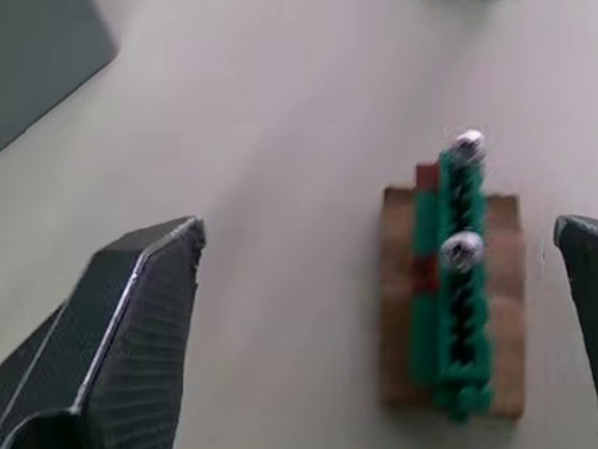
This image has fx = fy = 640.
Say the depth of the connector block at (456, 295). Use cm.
Roughly 10.1 cm

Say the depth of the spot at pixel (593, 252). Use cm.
Roughly 9.2 cm

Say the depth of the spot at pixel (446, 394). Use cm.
Roughly 10.0 cm

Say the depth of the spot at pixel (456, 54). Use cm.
Roughly 14.1 cm

